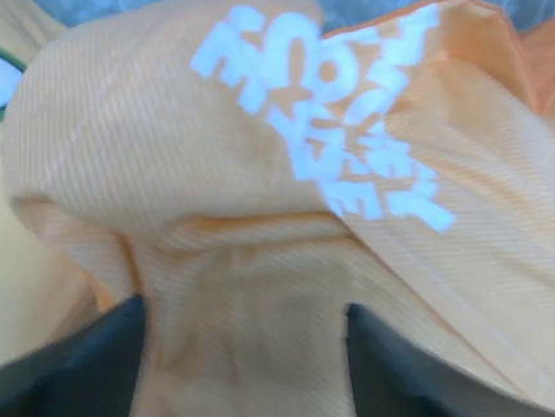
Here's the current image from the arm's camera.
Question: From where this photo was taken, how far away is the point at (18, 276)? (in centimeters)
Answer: 21.9 cm or so.

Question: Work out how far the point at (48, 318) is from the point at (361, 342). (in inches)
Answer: That's roughly 6.5 in.

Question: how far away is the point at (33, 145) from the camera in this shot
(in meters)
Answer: Its depth is about 0.135 m.

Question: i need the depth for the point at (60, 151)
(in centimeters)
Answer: 13.4 cm, roughly.

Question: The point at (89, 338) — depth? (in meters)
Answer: That's 0.108 m.

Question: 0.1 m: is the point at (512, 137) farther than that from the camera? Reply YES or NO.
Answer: YES

